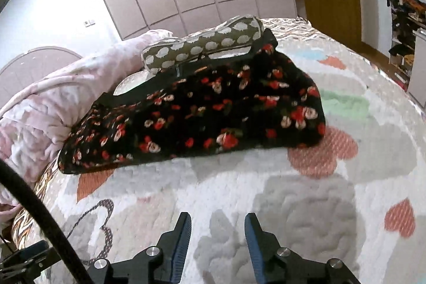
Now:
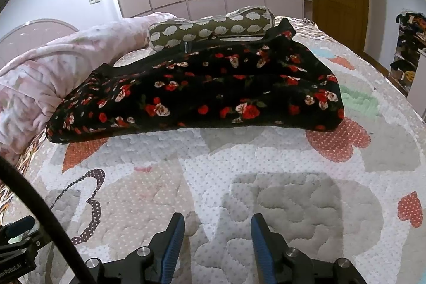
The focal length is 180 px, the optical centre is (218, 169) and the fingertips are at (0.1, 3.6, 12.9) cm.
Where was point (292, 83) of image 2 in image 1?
[271, 104]
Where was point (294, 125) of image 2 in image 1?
[276, 145]
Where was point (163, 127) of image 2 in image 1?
[158, 159]
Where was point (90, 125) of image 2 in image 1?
[96, 160]
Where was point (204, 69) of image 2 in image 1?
[189, 100]
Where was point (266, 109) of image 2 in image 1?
[245, 136]
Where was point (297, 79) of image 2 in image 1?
[276, 99]
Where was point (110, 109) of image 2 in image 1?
[110, 147]
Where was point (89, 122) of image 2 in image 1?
[95, 158]
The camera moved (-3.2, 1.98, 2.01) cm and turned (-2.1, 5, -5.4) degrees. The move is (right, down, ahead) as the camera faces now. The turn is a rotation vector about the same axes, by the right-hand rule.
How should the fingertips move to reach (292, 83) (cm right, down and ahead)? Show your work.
In image 1: (271, 104)
Lens distortion: too large to triangulate
Depth by eye ~ 16.7 cm
Right of the camera ~ 8.1 cm
Down from the camera ~ -9.4 cm
Offset = (right, down, depth) - fingertips = (8.1, -9.4, 16.7) - (0.1, 3.6, 12.9) = (8.0, -13.0, 3.8) cm
If I closed now, would that point be between the fingertips? no
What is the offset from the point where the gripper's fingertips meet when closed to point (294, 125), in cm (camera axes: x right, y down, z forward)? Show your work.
In image 1: (276, 145)
Lens distortion: too large to triangulate
Depth by eye ~ 17.3 cm
Right of the camera ~ 8.1 cm
Down from the camera ~ -4.7 cm
Offset = (right, down, depth) - fingertips = (8.1, -4.7, 17.3) - (0.1, 3.6, 12.9) = (8.0, -8.3, 4.4) cm
If I closed now, would that point be between the fingertips? no
